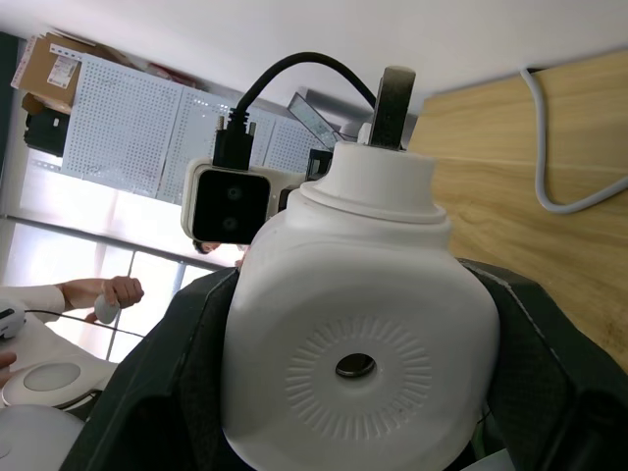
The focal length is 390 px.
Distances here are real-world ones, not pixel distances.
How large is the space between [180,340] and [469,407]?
0.196 feet

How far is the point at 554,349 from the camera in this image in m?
0.06

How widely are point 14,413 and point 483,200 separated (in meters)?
0.46

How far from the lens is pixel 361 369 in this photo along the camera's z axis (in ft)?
0.26

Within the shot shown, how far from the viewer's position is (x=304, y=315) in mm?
71

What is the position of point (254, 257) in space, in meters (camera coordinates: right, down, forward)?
(-0.013, 0.004, 0.080)

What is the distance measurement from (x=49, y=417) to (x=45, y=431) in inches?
0.66

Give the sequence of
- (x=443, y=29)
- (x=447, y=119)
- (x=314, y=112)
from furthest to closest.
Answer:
(x=314, y=112), (x=447, y=119), (x=443, y=29)

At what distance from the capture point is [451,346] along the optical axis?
2.96 inches

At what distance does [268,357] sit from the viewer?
7.4 cm

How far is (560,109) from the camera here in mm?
363

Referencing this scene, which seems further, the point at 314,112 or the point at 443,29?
the point at 314,112

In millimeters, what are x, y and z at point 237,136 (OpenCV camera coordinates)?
(-45, -57, 218)

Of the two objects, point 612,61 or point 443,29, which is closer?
point 612,61

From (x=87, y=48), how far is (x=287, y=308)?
1.65m

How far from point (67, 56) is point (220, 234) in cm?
152.0

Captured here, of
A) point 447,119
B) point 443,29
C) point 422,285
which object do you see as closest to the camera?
point 422,285

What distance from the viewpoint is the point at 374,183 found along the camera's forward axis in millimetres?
75

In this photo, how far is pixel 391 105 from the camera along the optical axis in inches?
3.32

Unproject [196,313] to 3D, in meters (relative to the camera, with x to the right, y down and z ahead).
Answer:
(-0.023, 0.014, 0.073)

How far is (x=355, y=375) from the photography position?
0.264 feet

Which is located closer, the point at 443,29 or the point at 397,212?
the point at 397,212

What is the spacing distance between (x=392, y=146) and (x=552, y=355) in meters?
0.05
